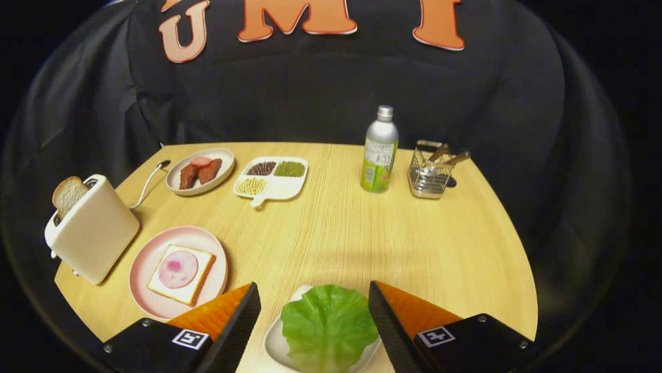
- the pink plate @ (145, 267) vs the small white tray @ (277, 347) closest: the small white tray
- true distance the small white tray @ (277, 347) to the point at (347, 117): 68.5 cm
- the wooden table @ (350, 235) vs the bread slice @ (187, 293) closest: the bread slice
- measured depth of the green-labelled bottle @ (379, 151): 37.7 cm
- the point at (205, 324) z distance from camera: 7.2 cm
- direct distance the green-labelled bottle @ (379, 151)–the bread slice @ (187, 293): 40.9 cm
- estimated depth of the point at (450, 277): 27.9 cm
